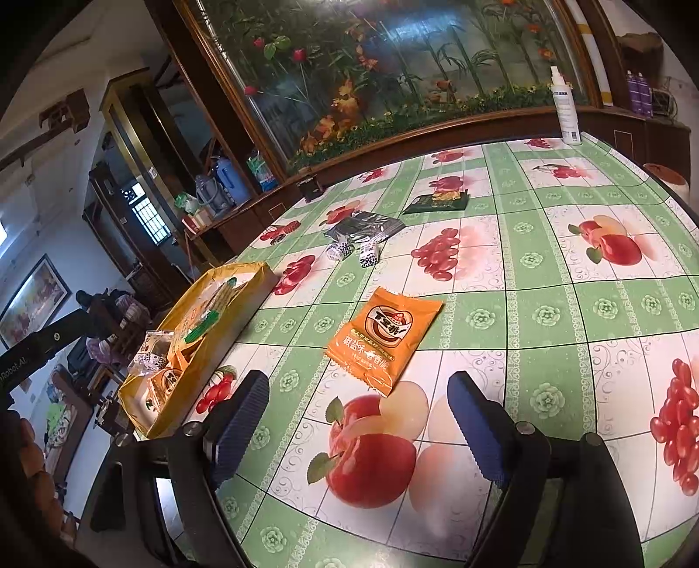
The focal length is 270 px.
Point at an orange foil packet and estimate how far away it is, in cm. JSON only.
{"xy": [375, 346], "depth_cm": 19.6}
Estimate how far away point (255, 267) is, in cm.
39.6
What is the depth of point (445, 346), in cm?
18.5
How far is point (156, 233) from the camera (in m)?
4.251
